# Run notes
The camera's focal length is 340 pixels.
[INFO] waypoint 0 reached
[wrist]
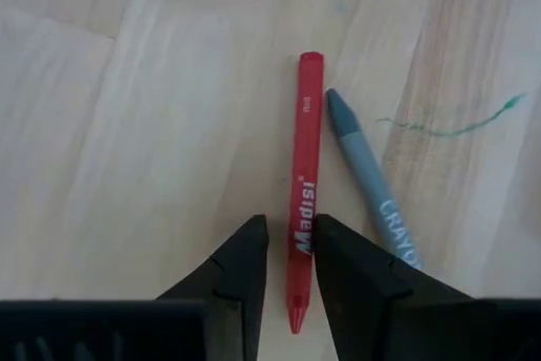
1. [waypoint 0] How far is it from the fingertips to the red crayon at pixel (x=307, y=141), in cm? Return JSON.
{"result_cm": 3.1}
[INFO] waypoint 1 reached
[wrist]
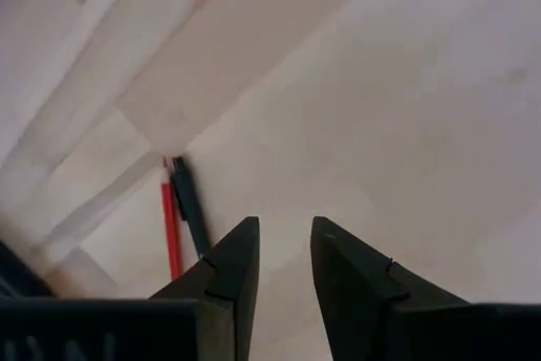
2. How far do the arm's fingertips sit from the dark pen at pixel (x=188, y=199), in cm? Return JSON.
{"result_cm": 11.1}
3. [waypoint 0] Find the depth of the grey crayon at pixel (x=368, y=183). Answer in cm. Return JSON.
{"result_cm": 10.5}
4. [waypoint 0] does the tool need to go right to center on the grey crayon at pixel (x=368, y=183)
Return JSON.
{"result": true}
